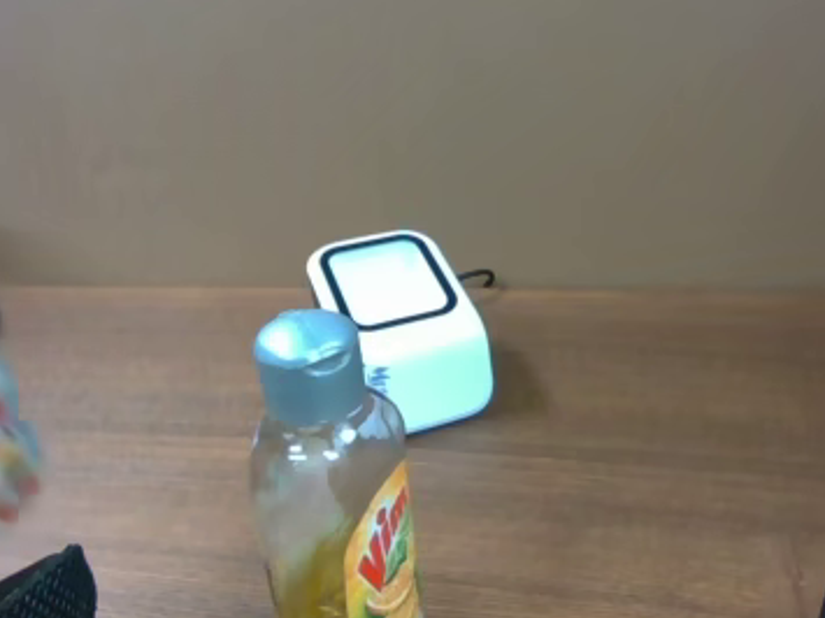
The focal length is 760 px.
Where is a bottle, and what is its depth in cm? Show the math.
Location: (328, 470)
Edge pixels: (262, 534), (412, 514)
Size in pixels = √((412 - 262)² + (534 - 514)²) = 151 px
Real size ≈ 4.7 cm
Distance from the camera = focal length · real size / size in pixels = 760 · 4.7 / 151 = 23.7 cm
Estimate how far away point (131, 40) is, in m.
0.601
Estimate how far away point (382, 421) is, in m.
0.236
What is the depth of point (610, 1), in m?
0.522
